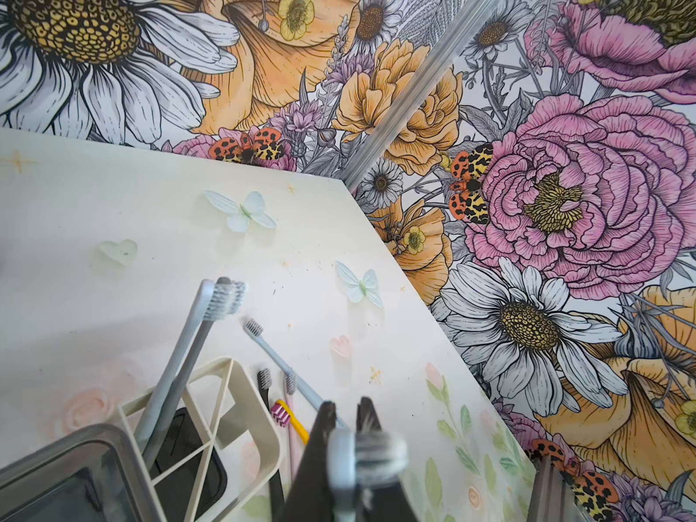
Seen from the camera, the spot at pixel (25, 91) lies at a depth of 32.2 centimetres.
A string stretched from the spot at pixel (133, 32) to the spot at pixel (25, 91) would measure 13.4 centimetres.
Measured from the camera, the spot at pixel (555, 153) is 53.0 centimetres away.
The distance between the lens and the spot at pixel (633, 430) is 51.0 centimetres.
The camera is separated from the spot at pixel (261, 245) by 45.8 centimetres.
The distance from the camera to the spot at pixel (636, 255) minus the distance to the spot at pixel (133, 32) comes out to 14.7 centimetres.
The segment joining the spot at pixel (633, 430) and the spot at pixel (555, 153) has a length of 46.9 centimetres.
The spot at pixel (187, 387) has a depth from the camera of 18.2 centimetres.
